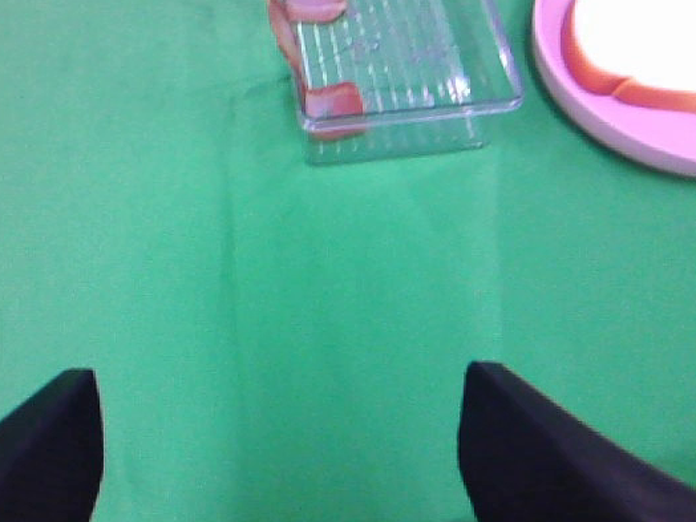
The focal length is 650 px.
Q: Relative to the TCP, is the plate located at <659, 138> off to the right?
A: Yes.
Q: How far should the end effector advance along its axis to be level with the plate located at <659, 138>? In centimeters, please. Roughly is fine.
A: Approximately 31 centimeters.
